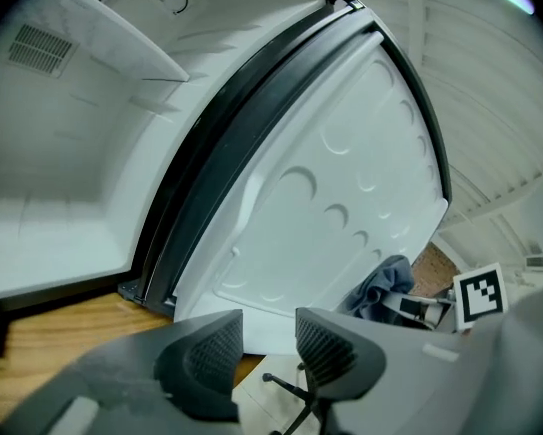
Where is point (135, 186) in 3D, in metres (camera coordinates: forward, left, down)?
(0.120, 0.136, -0.034)

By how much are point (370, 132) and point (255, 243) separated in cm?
17.4

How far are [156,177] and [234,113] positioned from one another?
0.089 m

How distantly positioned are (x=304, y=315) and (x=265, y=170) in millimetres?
107

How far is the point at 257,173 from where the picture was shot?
0.106 m

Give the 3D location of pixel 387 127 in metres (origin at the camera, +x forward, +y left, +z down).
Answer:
(0.142, -0.137, -0.111)

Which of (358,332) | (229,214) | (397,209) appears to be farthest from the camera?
(397,209)

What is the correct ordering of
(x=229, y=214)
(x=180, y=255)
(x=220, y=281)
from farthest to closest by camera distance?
(x=220, y=281) → (x=180, y=255) → (x=229, y=214)

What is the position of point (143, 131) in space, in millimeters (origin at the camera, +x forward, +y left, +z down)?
(120, 132, -94)

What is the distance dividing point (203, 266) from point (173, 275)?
0.216 feet

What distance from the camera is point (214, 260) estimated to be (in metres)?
0.078

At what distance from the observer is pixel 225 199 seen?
119mm

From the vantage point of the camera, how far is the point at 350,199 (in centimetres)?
16.0

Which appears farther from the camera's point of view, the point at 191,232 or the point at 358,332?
the point at 191,232

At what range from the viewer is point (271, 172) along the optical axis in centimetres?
11.6

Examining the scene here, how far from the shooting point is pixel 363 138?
0.140 metres

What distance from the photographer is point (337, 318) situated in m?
0.076

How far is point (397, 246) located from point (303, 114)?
26.4 centimetres

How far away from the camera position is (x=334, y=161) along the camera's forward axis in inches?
5.52

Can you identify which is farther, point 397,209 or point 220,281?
point 397,209

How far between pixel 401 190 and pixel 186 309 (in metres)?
0.285

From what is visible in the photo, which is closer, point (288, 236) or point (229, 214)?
point (229, 214)

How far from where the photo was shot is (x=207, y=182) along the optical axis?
10.8 centimetres
